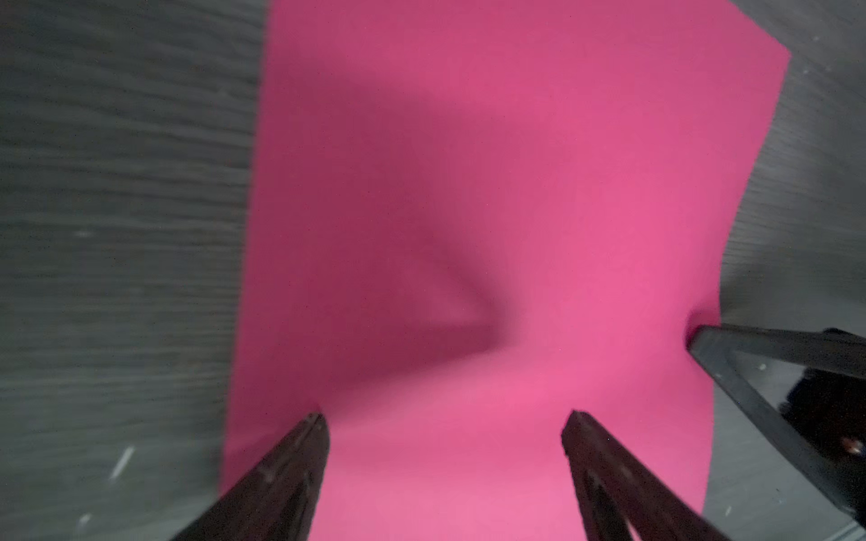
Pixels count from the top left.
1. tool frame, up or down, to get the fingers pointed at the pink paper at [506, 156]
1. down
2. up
2
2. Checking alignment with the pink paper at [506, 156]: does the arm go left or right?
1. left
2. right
2
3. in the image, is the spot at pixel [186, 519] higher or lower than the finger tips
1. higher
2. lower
2
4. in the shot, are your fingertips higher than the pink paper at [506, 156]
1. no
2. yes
1
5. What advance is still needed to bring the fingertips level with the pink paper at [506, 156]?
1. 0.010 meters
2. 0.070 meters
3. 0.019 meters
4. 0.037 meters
4
